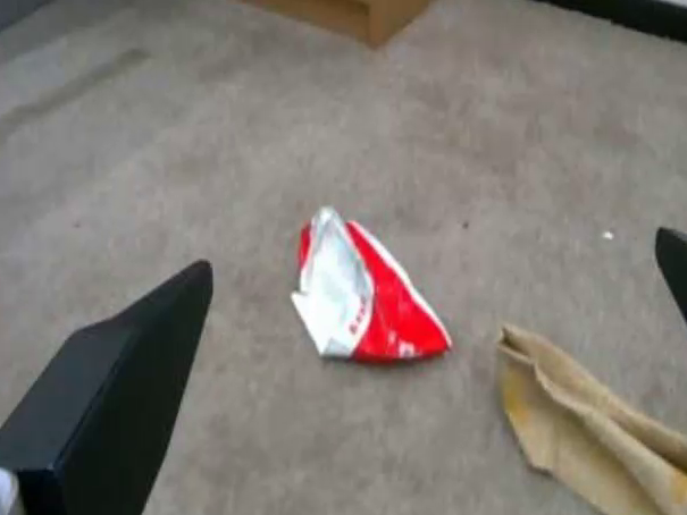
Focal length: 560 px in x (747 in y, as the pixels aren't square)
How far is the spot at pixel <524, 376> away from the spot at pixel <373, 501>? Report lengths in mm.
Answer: 130mm.
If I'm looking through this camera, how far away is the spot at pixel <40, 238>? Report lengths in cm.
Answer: 59.9cm.
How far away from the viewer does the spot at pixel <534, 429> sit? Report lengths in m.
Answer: 0.424m.
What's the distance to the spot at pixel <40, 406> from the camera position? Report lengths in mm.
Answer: 88mm.
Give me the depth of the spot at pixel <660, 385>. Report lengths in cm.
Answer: 46.2cm.
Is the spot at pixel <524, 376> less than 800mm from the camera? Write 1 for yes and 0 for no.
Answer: 1
